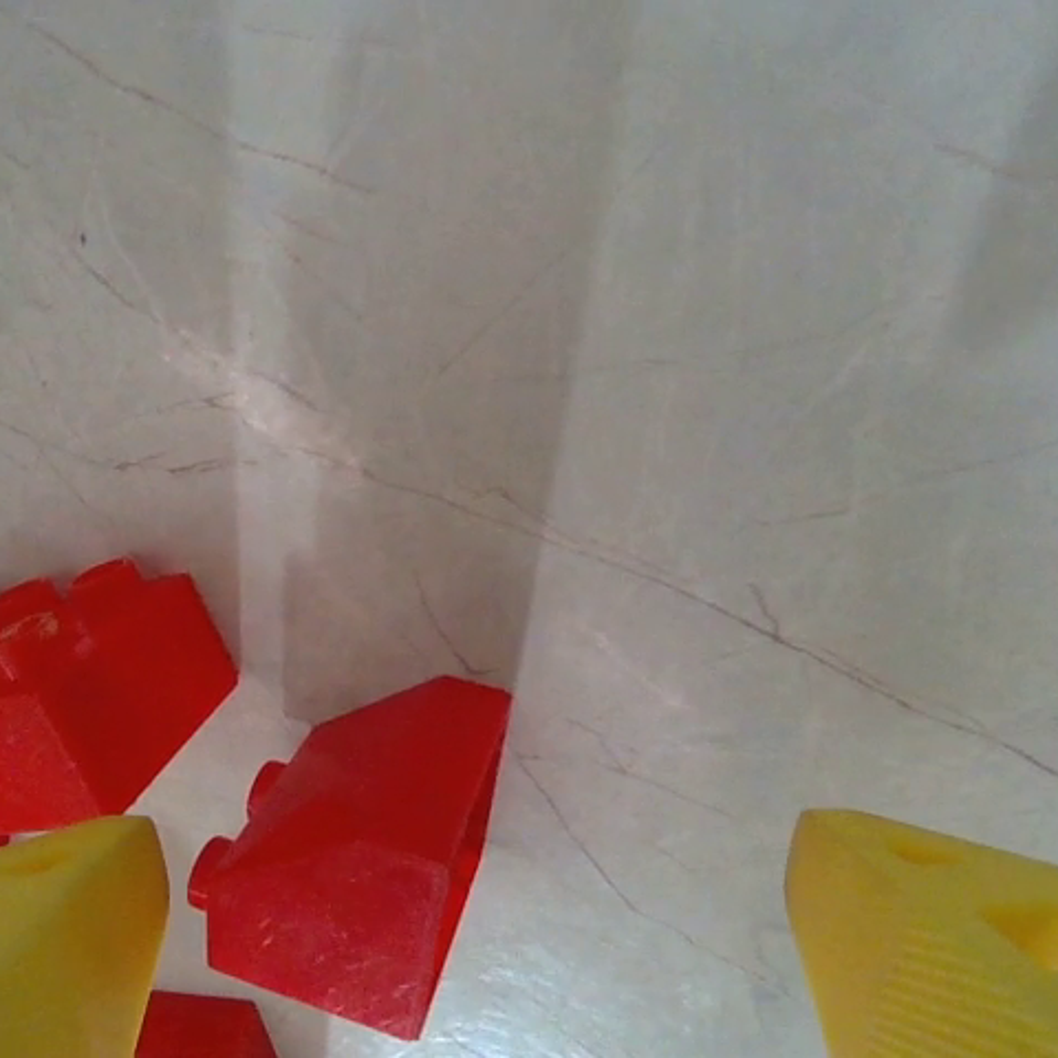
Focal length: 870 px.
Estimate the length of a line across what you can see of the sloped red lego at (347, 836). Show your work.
Physical size ≈ 4.0 cm
Edge pixels: (290, 998), (398, 692)
Size in pixels = √((398 - 290)² + (998 - 692)²) = 324 px
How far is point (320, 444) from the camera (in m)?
0.11
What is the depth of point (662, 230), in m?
0.09
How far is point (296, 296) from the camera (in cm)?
10.3
